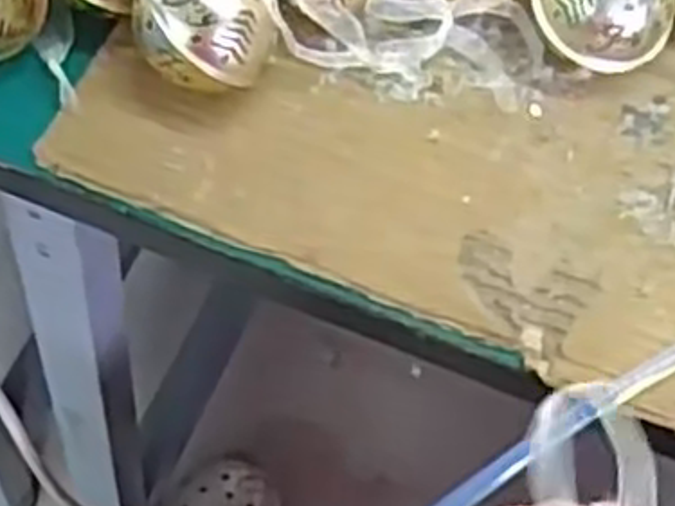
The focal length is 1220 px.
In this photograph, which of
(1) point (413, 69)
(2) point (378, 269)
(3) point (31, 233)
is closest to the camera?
(2) point (378, 269)

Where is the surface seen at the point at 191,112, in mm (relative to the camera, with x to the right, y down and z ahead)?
(-59, -57, 494)

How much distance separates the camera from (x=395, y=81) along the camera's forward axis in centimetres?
50.8

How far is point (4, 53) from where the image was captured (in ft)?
1.611

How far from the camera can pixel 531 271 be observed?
1.545 feet

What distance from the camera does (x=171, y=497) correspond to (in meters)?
1.111

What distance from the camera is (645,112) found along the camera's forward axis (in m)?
0.518

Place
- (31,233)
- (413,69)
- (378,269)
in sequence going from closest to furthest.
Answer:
(378,269)
(413,69)
(31,233)

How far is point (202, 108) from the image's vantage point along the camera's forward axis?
19.51 inches

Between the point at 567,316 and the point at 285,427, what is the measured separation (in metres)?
0.803

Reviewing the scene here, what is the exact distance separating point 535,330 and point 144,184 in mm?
159

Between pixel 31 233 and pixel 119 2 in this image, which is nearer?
pixel 119 2

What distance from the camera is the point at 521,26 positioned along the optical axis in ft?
1.690

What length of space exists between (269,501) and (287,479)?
8.4 centimetres

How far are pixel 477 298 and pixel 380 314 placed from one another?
0.122 ft

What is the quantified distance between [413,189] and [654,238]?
0.096 m

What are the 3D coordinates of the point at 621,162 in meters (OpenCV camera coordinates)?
(0.116, -0.036, 0.505)

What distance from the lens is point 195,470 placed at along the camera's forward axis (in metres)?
1.132

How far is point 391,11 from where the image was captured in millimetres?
504

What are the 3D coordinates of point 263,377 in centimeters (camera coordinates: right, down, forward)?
(-7.5, 12.6, 123.5)

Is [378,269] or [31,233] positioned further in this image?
[31,233]
